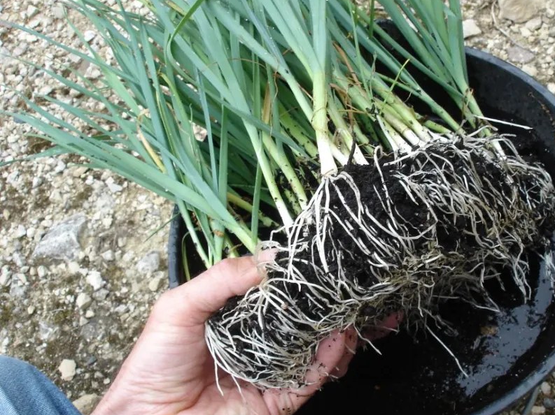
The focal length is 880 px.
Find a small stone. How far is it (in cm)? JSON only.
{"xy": [61, 239], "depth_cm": 83.9}
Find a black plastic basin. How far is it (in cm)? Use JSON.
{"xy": [497, 335], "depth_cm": 65.1}
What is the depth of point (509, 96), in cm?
67.3
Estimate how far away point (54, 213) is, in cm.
86.2
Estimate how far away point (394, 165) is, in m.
0.555
